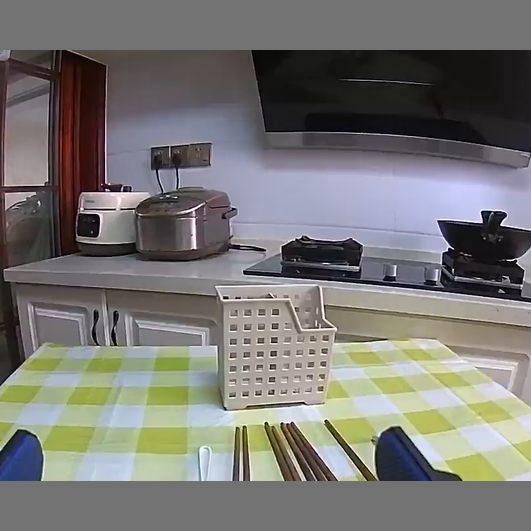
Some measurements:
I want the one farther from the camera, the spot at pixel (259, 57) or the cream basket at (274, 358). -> The spot at pixel (259, 57).
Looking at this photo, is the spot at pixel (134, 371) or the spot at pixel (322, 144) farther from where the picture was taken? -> The spot at pixel (322, 144).
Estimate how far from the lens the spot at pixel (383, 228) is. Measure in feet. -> Approximately 4.5 feet.
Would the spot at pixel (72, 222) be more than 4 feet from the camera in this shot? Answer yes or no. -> Yes.
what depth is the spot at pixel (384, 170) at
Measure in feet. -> Approximately 4.4 feet.
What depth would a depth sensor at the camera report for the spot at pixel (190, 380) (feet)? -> Approximately 1.9 feet.
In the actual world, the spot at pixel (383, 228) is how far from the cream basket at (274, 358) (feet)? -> Approximately 3.3 feet.
